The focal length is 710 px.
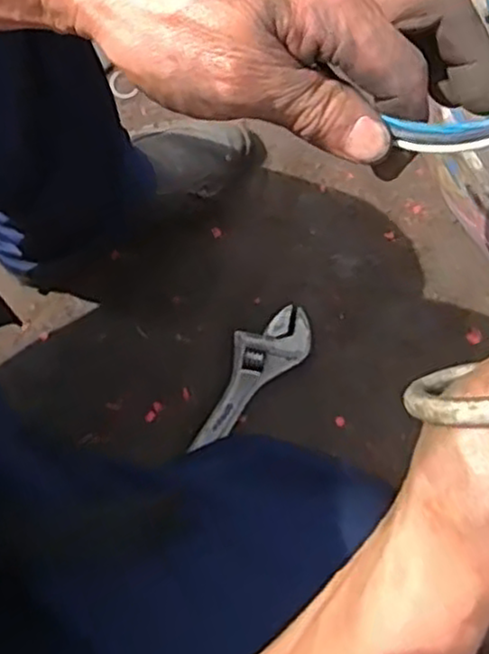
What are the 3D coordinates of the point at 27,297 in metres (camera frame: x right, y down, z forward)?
(-0.212, -0.037, 0.735)

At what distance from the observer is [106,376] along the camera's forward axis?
28.69 inches

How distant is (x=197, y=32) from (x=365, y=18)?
0.053 meters

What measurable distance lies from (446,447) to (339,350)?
1.538 ft

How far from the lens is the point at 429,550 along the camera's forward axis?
9.68 inches

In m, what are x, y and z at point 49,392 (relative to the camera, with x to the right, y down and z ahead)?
(-0.183, 0.051, 0.729)

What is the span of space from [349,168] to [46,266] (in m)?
0.308

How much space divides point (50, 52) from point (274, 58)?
31.4cm

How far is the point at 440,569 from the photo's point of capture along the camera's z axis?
244 mm

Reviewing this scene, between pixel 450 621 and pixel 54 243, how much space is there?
490 mm

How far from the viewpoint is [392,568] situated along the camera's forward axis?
10.19 inches

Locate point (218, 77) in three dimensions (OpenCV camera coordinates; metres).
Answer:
(-0.008, -0.077, 0.210)

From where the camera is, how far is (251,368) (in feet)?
2.337

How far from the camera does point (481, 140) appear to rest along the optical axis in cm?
22.9

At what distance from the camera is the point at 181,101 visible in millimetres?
221

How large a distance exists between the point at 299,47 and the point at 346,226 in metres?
0.516

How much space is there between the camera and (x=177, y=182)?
2.197 feet

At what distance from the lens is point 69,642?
0.487 m
